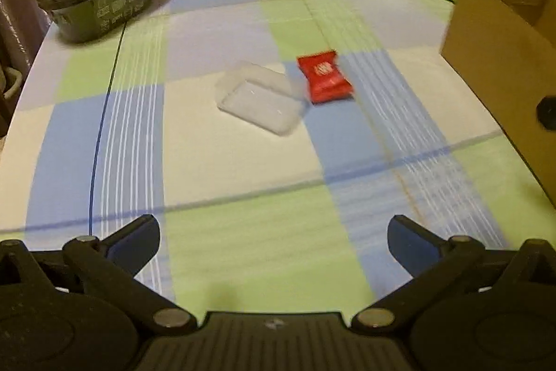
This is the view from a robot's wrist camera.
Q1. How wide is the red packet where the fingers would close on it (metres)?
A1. 0.039

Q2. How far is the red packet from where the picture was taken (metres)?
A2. 0.382

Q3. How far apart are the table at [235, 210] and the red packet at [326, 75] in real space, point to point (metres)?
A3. 0.183

